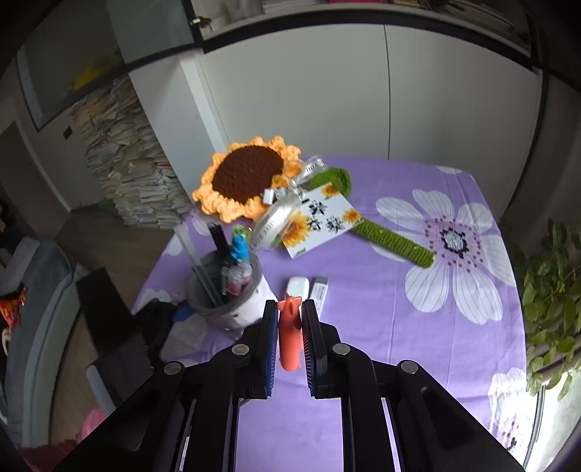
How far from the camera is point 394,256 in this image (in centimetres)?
27.2

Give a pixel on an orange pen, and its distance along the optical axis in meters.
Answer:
[289, 338], 0.123 meters

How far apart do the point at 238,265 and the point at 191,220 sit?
0.298m

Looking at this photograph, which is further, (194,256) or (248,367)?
(194,256)

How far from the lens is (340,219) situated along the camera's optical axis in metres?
0.291

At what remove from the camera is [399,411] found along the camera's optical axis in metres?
0.053

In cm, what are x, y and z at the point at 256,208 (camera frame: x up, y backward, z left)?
(6.1, -34.0, 5.0)

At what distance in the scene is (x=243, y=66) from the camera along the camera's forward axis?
460mm

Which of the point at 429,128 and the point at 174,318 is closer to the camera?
the point at 174,318

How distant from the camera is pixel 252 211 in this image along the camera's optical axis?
0.340m

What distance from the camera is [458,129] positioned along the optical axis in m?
0.437

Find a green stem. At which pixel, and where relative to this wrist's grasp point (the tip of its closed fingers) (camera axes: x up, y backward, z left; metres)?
[392,240], offset (0.047, -0.135, -0.132)

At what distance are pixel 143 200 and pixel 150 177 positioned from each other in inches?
9.89

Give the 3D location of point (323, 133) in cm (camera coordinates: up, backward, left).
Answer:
(33.8, -59.5, -10.3)

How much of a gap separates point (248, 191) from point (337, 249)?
0.163 m

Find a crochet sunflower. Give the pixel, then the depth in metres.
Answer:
(247, 178), 0.338 metres

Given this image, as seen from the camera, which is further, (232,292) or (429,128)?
(429,128)

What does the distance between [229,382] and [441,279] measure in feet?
0.903

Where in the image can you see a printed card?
(320,222)

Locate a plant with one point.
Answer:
[552,291]

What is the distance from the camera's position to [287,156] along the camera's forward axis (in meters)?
0.379

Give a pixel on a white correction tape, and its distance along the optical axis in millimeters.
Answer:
(299, 287), 253 millimeters

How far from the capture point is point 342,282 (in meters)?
0.266
